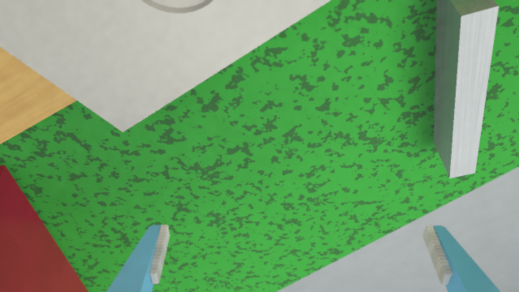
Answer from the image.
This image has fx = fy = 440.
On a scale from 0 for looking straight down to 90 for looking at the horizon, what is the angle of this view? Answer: ~48 degrees
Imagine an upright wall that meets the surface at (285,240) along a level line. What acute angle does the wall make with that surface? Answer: ~90 degrees
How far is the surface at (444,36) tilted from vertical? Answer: ~0 degrees
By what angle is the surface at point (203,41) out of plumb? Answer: ~90 degrees
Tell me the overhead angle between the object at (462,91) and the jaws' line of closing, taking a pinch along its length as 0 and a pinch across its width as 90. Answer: ~74 degrees
